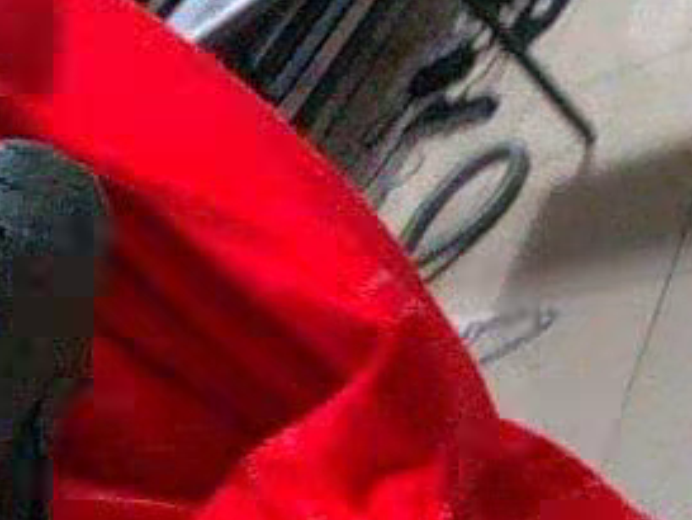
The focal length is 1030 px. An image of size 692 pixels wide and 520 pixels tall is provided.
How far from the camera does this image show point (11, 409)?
0.077m

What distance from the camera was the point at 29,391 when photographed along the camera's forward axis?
79 mm

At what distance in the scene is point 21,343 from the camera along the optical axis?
0.078 m

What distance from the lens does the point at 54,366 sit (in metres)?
0.083

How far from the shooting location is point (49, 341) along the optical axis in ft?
0.270

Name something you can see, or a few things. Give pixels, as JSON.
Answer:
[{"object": "shirt", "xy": [201, 361]}]
